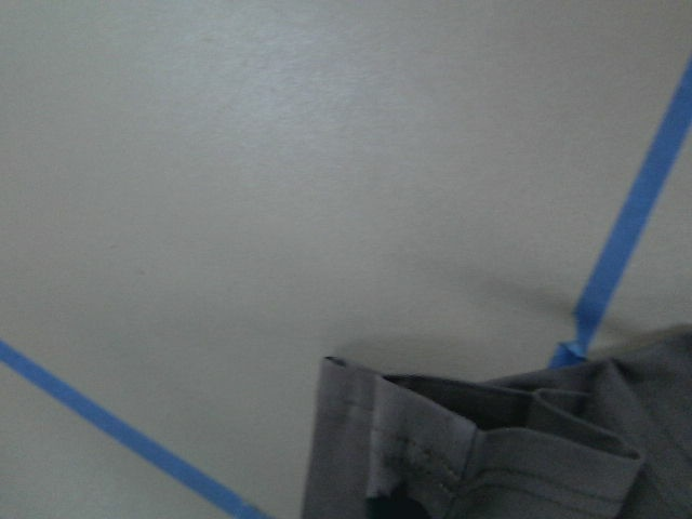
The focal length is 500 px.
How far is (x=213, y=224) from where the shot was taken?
235 millimetres

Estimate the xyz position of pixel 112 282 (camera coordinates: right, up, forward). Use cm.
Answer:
(-11.6, -1.2, 24.7)

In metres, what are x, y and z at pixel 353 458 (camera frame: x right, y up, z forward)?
(0.002, -0.081, 0.201)

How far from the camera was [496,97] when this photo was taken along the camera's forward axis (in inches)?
8.05

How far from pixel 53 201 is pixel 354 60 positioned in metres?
0.172

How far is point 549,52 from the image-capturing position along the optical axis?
20.0 centimetres

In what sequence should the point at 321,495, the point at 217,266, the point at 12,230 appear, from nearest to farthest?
the point at 321,495, the point at 217,266, the point at 12,230

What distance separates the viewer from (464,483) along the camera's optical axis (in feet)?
0.543

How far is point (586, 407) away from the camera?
178 millimetres

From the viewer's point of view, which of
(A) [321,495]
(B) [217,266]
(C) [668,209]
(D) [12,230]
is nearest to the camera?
(C) [668,209]

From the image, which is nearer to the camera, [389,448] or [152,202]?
[389,448]

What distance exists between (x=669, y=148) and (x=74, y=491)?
0.305 m

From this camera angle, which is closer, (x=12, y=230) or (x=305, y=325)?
(x=305, y=325)

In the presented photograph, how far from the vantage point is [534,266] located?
19.6 cm

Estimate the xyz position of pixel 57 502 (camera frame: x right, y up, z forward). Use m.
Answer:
(-0.144, -0.122, 0.248)

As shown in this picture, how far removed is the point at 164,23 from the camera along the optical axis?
25.0 centimetres

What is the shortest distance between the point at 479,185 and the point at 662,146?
0.221 feet

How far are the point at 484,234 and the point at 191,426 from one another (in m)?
0.157

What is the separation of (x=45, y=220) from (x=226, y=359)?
0.415 ft

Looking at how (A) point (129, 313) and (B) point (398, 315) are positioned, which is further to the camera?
(A) point (129, 313)

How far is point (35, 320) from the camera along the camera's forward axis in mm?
259

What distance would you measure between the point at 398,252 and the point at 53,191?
18.5 cm

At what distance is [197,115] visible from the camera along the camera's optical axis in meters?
0.242
